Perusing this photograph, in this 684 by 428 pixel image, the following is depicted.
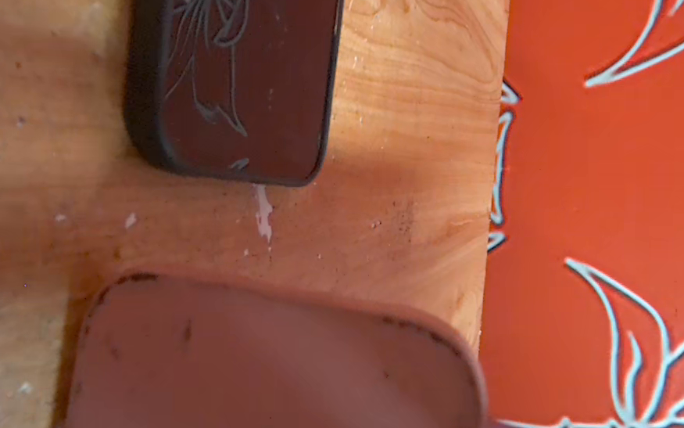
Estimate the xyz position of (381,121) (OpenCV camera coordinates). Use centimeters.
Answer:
(1.6, -3.8, 23.2)

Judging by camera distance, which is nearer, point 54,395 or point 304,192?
point 54,395

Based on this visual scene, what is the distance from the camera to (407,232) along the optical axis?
28.2cm

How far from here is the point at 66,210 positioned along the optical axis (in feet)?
0.306

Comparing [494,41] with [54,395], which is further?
[494,41]

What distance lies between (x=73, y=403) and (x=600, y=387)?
0.566 metres

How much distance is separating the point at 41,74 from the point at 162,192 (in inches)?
1.45

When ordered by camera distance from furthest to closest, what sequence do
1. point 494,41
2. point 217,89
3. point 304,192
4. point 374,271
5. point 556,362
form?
point 556,362 → point 494,41 → point 374,271 → point 304,192 → point 217,89

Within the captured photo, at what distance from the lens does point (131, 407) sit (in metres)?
0.094

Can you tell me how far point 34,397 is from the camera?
0.299ft

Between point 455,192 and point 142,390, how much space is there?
0.298 meters

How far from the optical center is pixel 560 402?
57.2 centimetres

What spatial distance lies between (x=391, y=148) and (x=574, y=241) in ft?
1.219

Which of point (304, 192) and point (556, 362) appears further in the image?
point (556, 362)

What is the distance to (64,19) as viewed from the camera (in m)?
0.089

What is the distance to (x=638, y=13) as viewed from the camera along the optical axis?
51.2cm

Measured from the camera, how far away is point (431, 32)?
282 mm

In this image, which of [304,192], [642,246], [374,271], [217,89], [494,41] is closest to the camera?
[217,89]

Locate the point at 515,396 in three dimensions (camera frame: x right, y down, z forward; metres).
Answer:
(0.182, 0.183, 0.591)

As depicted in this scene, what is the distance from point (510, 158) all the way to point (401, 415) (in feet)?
1.678

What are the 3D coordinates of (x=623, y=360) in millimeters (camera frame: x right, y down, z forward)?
(268, 133, 545)

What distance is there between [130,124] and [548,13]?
529mm

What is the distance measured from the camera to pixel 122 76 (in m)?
0.102
